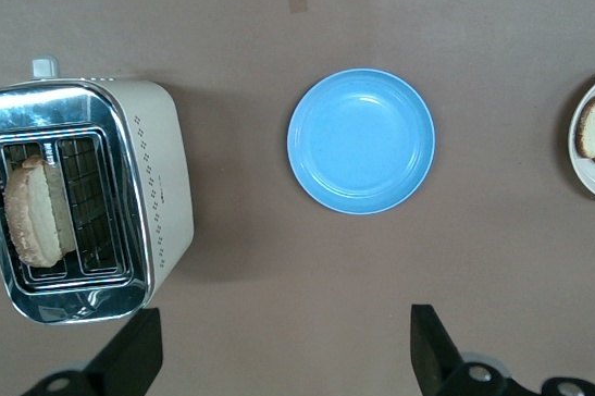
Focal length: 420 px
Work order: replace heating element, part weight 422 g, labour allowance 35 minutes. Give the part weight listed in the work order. 422 g
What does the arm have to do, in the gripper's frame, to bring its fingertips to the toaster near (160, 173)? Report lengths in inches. Left by 6.4 in / up by 0.6 in / forward by 12.1 in.
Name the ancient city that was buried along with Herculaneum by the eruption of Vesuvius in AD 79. Pompeii
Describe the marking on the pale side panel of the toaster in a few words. Rows of small dark marks
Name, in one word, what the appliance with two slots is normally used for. Toasting
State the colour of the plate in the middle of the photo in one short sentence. The plate is blue.
